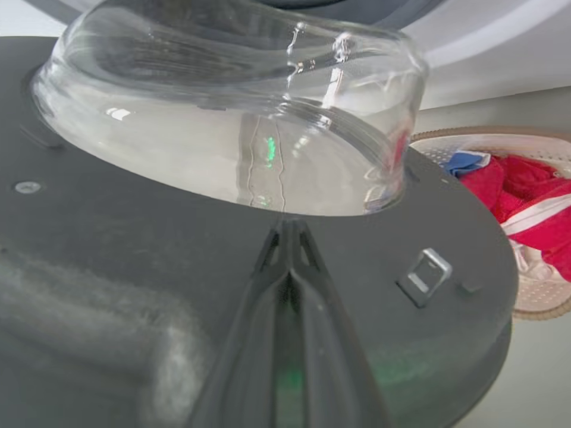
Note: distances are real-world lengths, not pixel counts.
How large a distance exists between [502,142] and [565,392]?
40.1 centimetres

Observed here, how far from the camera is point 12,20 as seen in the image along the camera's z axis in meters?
0.305

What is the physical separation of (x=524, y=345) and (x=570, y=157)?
32.7cm

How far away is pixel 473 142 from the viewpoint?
1.455 ft

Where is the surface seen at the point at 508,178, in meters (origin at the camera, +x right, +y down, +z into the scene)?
(0.356, -0.057, 0.463)

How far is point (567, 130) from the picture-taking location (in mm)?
425

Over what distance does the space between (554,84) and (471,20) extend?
22.3 cm

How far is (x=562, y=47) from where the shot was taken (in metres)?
0.291

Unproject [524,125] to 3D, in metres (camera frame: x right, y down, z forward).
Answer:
(0.382, -0.142, 0.461)

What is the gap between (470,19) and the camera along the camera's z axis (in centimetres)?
28.0

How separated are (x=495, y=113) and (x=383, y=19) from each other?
31.3 centimetres

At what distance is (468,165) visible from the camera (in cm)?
48.9

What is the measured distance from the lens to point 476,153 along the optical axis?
1.555ft

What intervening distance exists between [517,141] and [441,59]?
0.509ft

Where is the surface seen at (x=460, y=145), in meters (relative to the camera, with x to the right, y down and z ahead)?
(0.278, -0.110, 0.465)

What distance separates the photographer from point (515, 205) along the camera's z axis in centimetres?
42.5

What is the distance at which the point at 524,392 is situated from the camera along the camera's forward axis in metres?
0.474
